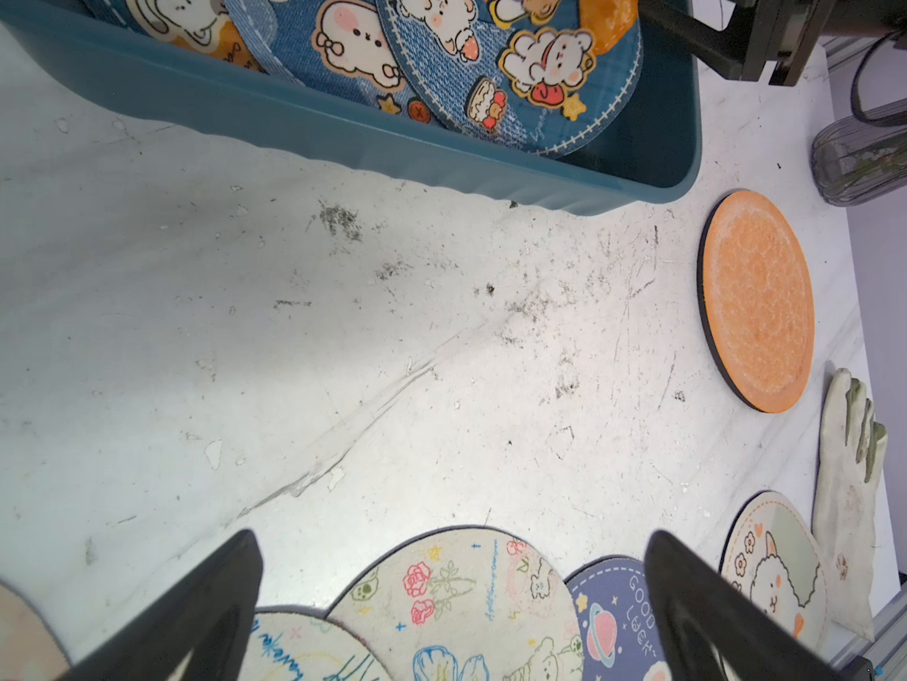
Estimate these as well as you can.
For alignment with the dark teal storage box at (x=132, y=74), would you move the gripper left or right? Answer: Left
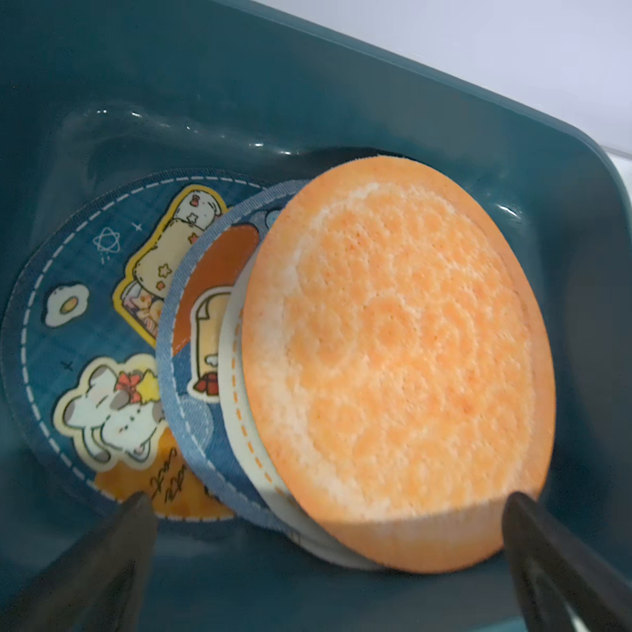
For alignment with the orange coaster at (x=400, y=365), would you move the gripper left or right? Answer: Right
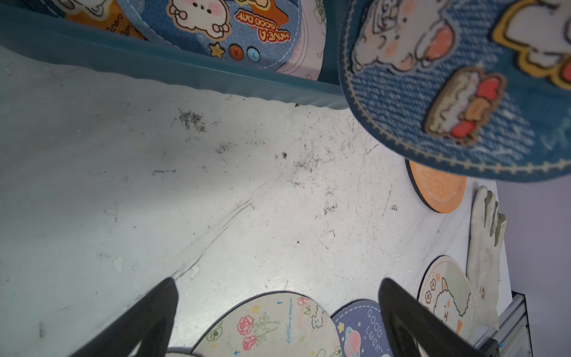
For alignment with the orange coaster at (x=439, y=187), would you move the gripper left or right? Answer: Right
